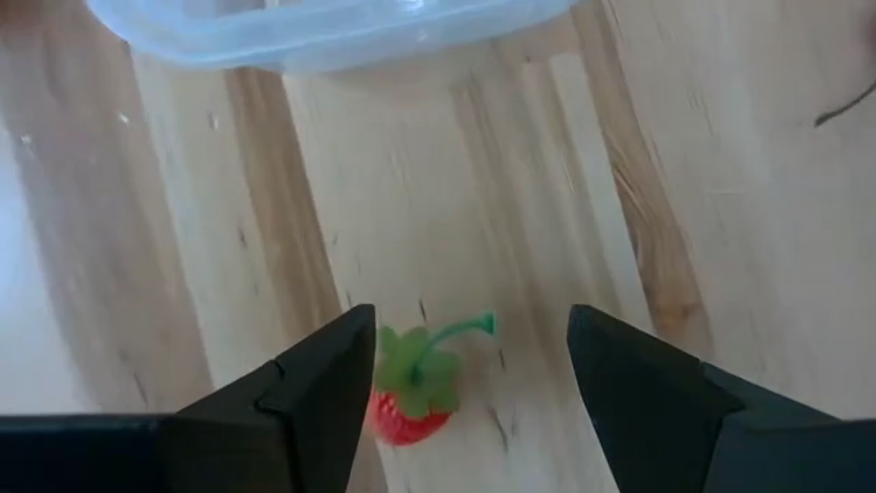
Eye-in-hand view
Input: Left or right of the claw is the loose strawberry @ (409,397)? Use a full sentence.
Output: With the gripper as reference, the loose strawberry @ (409,397) sits to the left.
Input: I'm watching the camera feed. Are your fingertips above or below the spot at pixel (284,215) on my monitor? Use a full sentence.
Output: In the photo, the fingertips are below the spot at pixel (284,215).
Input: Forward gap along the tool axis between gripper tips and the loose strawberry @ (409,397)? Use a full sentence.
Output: The gripper's remaining advance to be level with the loose strawberry @ (409,397) is 1.3 cm.
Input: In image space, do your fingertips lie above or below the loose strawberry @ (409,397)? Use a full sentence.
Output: In the picture, the fingertips are above the loose strawberry @ (409,397).
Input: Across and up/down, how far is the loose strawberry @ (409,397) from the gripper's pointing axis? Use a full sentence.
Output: The in-plane displacement from the gripper axis to the loose strawberry @ (409,397) amounts to 2.0 cm to the left and 3.1 cm down.
